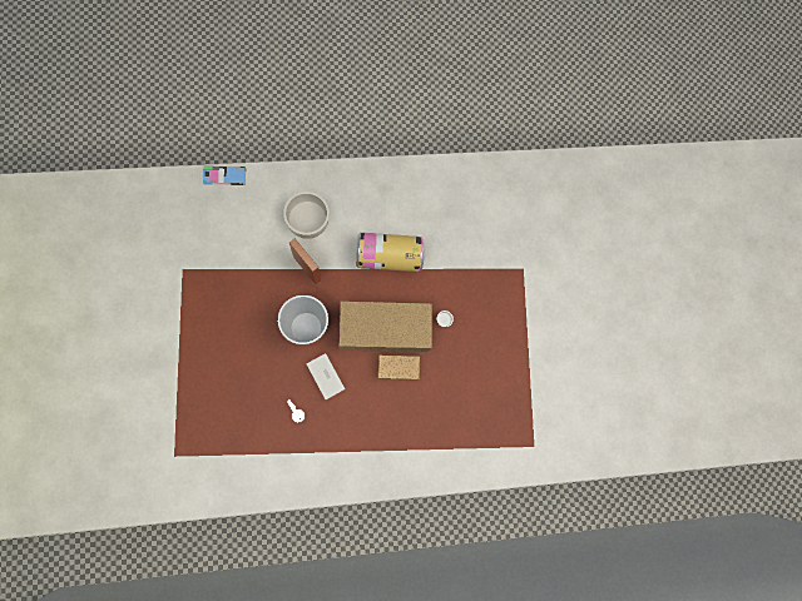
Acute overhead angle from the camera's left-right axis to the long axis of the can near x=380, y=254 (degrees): 3
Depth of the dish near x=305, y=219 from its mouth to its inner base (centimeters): 3.4
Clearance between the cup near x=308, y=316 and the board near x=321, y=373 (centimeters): 2.9
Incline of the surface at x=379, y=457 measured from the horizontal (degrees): 0
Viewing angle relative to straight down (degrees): 12
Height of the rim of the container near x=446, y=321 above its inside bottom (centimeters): 0.9
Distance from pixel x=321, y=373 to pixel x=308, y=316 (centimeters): 11.0
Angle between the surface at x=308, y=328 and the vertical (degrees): 90
